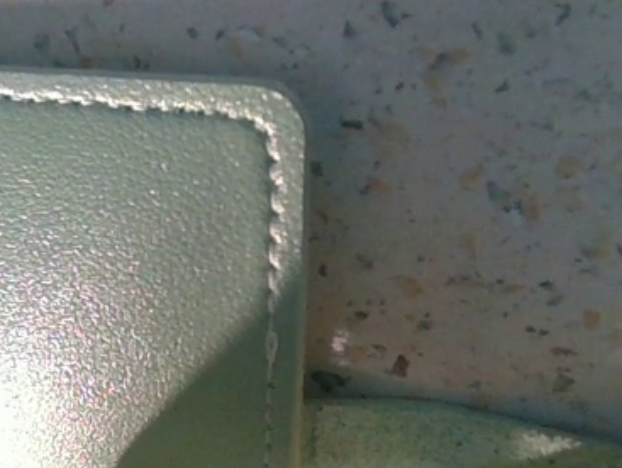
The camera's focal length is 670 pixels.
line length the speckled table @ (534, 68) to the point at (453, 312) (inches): 1
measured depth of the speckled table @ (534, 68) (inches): 3
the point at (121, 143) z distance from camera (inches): 3
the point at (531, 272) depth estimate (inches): 3
